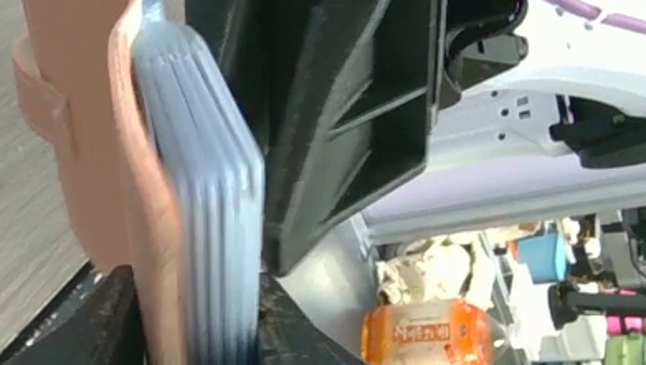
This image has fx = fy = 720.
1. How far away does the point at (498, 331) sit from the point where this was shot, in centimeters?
97.3
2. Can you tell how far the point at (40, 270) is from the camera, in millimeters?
513
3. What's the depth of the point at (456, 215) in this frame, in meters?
1.028
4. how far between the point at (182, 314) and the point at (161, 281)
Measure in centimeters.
0.6
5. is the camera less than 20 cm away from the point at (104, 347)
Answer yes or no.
Yes.
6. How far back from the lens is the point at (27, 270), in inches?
19.8
